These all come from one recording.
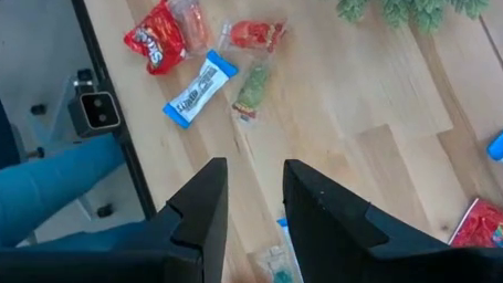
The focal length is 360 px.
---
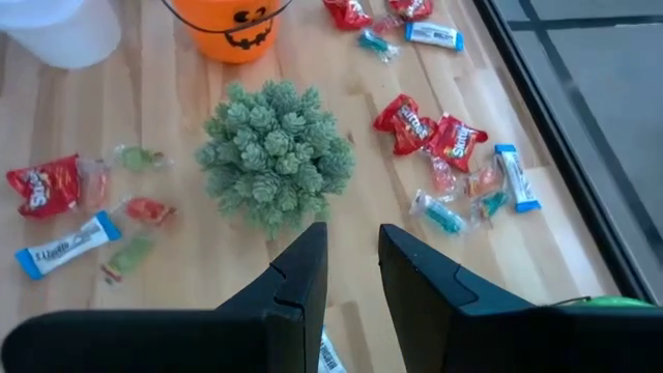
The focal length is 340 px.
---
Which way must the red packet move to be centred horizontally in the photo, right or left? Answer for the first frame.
right
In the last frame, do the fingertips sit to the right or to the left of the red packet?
left
